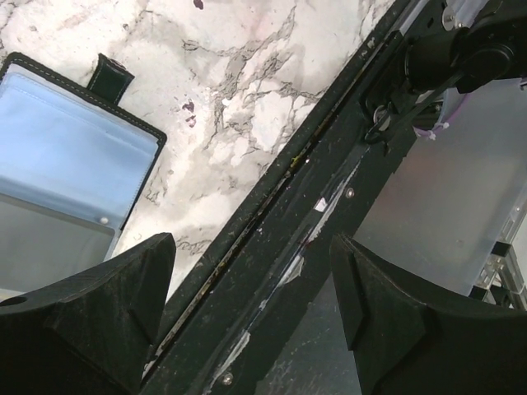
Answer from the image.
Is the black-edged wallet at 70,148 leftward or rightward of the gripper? left
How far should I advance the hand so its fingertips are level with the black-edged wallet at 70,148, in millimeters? about 80 millimeters
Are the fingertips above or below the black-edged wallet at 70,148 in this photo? below
